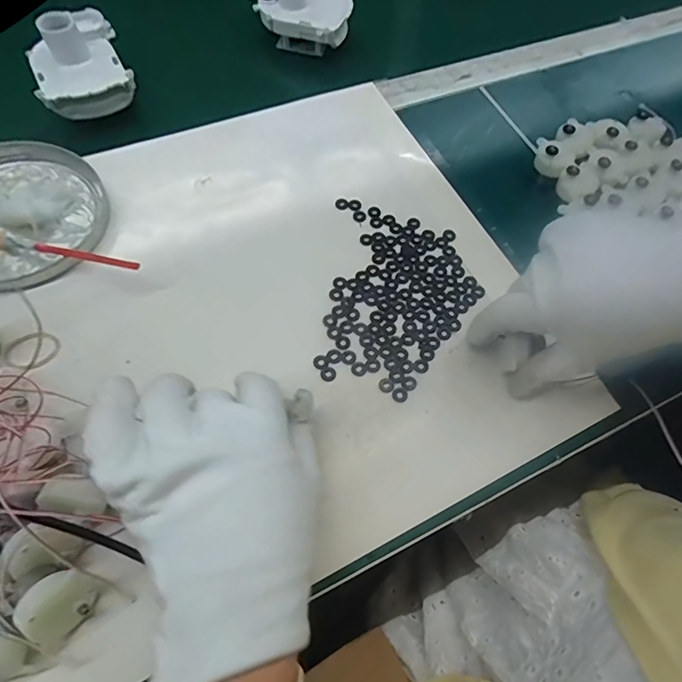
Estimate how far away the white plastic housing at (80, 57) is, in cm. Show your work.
Edges: (85, 8), (85, 121)
Real span ≈ 9.4 cm
Apparent span = 121 - 8 = 113 px
Focal length ≈ 440 px
Distance from the camera = focal length · real span / apparent span = 440 · 9.4 / 113 = 36.6 cm
